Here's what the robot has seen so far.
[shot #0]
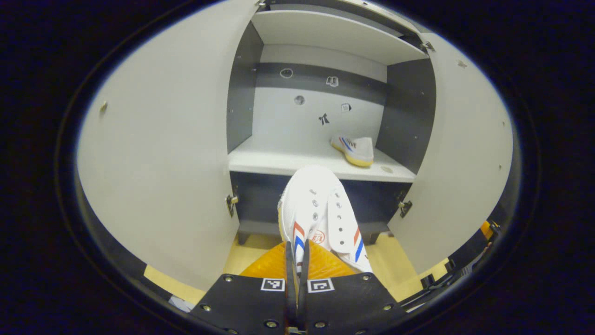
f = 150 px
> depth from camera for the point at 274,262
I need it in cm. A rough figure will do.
About 9 centimeters
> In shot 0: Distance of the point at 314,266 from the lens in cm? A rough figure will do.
About 8 centimeters
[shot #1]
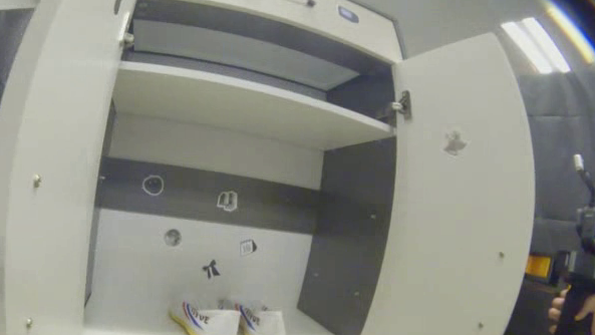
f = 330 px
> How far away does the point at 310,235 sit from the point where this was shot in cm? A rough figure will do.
About 83 centimeters
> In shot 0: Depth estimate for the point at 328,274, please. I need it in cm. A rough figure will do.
About 7 centimeters
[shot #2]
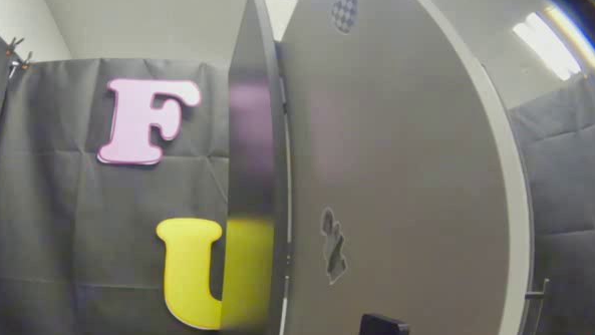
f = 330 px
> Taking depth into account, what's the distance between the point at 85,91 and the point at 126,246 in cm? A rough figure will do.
About 58 centimeters
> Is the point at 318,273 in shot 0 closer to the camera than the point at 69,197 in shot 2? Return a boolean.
True
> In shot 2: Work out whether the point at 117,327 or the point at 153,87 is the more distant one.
The point at 153,87
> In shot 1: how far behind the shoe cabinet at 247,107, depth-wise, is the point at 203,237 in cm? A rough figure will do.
About 10 centimeters
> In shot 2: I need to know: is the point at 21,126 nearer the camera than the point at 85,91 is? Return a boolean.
True
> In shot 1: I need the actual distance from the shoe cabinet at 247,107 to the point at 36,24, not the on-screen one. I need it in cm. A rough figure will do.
About 46 centimeters
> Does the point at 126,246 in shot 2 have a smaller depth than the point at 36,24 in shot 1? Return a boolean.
False
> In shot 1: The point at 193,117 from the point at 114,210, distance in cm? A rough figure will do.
About 29 centimeters
